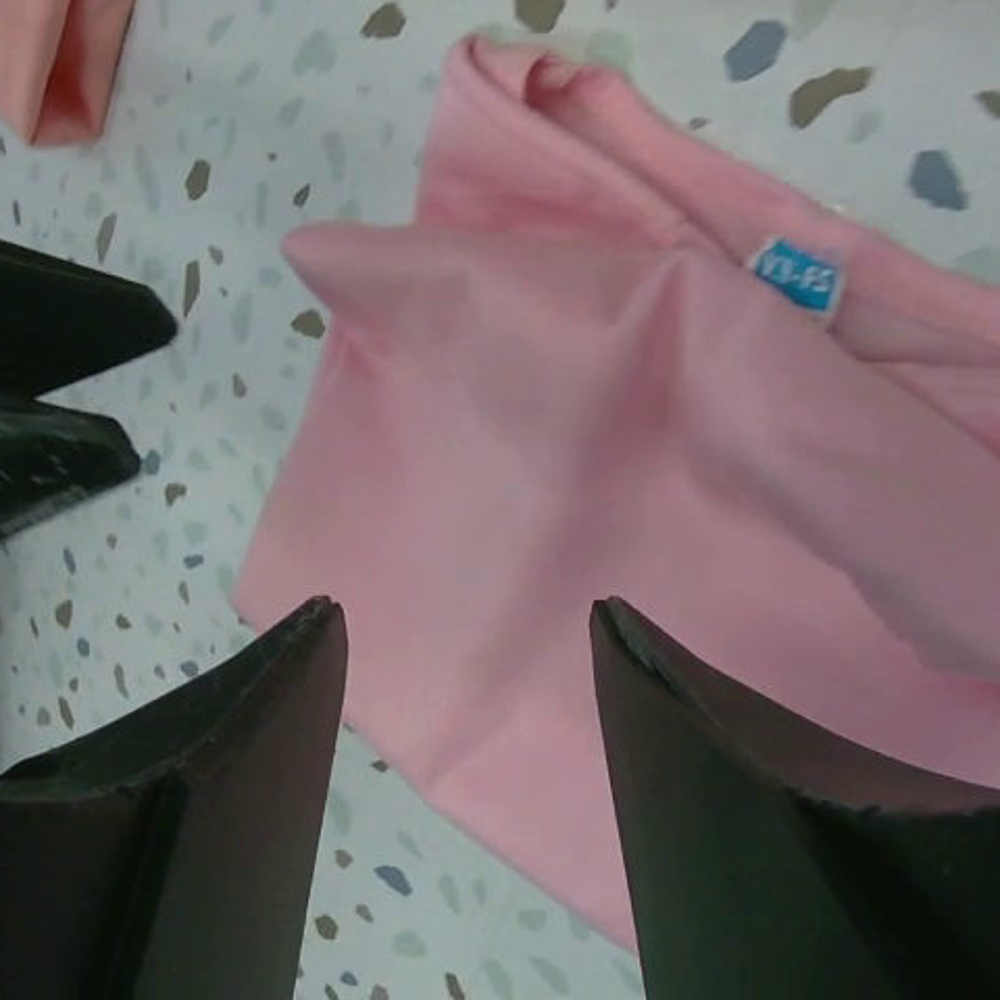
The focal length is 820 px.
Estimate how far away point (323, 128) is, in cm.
29.6
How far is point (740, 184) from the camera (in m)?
0.21
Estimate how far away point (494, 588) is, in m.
0.25
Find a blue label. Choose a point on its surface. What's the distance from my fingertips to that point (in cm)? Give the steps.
Where the fingertips would meet: at (465, 611), depth ≈ 14.9 cm
Blue label: at (805, 280), depth ≈ 20.1 cm
Ahead = object depth − fingertip depth = 20.1 − 14.9 = 5.2 cm
Right of the fingertips ≈ 8.3 cm
Down from the fingertips ≈ -7.5 cm
Straight-line distance = √(ahead² + right² + down²) = √(5.2² + 8.3² + (-7.5)²) = 12.3 cm
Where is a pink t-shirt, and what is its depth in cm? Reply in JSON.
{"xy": [569, 411], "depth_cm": 20.8}
